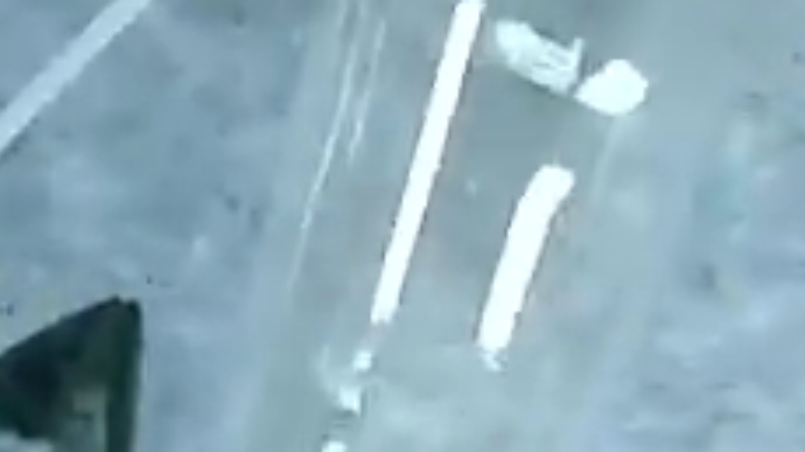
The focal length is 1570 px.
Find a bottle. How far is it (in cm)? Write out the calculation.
Location: (505, 127)
Endpoints: (281, 185), (649, 311)
Span in the image = sqrt((649 - 281)^2 + (311 - 185)^2) = 389 px
Real span ≈ 4.9 cm
Distance from the camera = focal length * real span / span in the image = 1570 * 4.9 / 389 = 19.8 cm
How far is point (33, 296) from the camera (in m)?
0.199
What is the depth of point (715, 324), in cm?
19.7
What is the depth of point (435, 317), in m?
0.197
